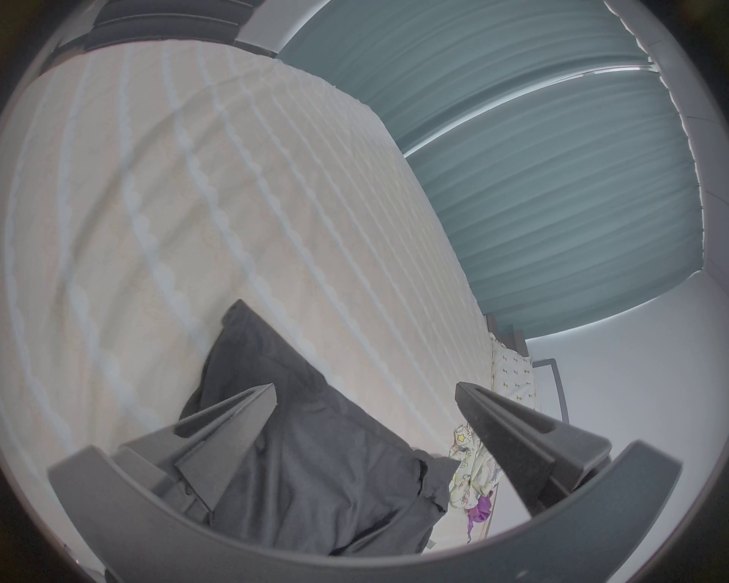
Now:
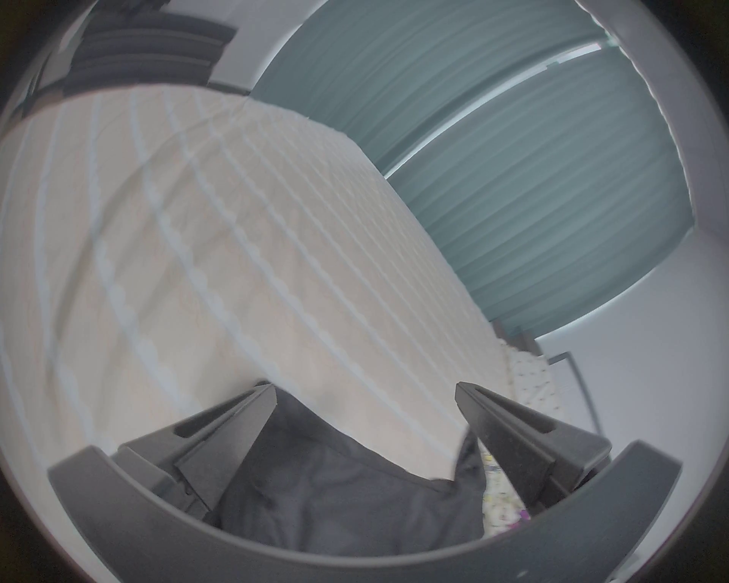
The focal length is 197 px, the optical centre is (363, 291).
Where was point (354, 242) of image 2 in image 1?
[366, 211]
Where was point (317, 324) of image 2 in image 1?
[324, 277]
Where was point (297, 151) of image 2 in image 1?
[322, 116]
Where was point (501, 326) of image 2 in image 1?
[494, 322]
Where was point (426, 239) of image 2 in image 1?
[435, 222]
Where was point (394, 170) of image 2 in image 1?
[414, 151]
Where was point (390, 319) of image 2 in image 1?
[390, 287]
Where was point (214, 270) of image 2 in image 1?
[237, 213]
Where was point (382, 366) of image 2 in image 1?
[378, 328]
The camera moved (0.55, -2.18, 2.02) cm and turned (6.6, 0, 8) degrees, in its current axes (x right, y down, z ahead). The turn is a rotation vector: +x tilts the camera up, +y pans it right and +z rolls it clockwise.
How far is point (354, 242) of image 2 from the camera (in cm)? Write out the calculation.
In image 1: (366, 211)
Lens distortion: small
With the camera's turn undone = (366, 211) rotated by (-6.6, 0, -8) degrees = (357, 237)
Parallax in y = 237 - 242 = -5 px, too small to triangulate
Depth by eye ~ 40.5 cm
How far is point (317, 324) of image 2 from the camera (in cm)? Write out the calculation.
In image 1: (324, 277)
Lens distortion: small
With the camera's turn undone = (324, 277) rotated by (-6.6, 0, -8) degrees = (324, 305)
Parallax in y = 305 - 324 = -19 px
Pixels from centre = 305 - 291 = 14 px
Depth = (focal length * move down - pixels from centre * move ahead) / parallax = (197 * (-2.18) - 14 * 2.02) / (-19) = (-429.46 - 28.28) / (-19) = -457.74 / (-19) = 24.1 cm
